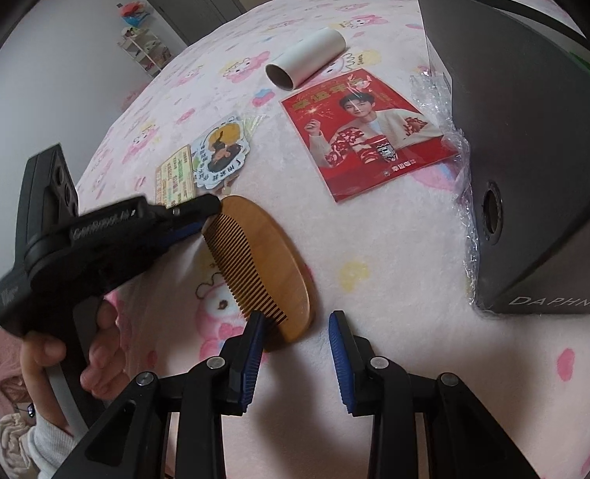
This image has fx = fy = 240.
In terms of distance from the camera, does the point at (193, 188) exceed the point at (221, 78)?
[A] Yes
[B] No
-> [B] No
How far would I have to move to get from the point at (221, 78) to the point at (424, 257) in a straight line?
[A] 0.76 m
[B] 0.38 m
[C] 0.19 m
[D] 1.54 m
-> [B] 0.38 m
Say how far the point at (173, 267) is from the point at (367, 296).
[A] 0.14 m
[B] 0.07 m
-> [A] 0.14 m
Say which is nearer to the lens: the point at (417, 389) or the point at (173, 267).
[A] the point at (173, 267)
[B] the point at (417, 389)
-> [B] the point at (417, 389)
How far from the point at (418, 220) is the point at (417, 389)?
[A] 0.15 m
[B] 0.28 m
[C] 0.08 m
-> [C] 0.08 m
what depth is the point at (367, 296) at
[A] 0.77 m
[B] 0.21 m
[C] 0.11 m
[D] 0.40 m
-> [C] 0.11 m
